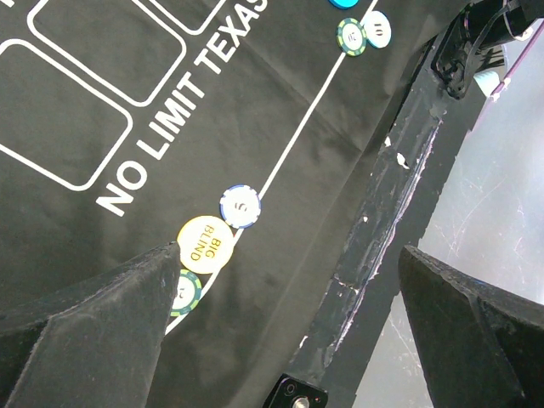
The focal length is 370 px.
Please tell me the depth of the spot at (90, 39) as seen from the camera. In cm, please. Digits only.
28.0
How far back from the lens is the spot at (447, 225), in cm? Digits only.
48.7
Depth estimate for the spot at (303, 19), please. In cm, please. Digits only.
36.8
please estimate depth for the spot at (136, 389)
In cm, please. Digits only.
11.1
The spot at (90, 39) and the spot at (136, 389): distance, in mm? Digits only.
263
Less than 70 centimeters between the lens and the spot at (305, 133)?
Yes
